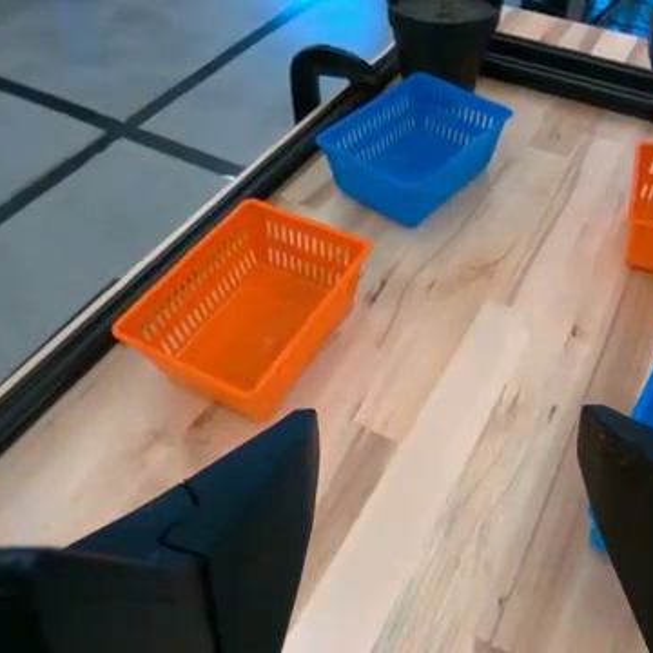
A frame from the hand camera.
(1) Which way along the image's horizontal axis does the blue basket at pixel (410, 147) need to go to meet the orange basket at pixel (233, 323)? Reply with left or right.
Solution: Left.
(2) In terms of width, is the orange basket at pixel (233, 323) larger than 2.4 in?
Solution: Yes.
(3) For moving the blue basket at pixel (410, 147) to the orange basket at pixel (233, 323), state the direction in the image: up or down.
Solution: Down.
